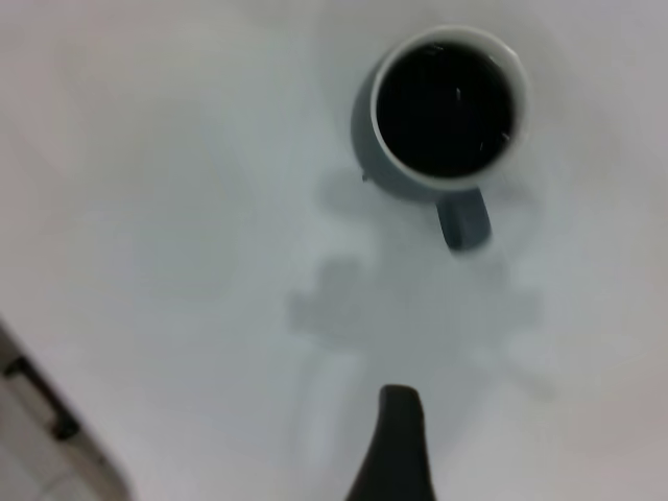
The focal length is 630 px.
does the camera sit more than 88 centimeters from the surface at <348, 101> no
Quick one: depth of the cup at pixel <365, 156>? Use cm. I'd estimate 41.4 centimeters.
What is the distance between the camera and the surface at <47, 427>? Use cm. That's 42.3 centimeters.
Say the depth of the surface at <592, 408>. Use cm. About 43.1 centimeters from the camera.
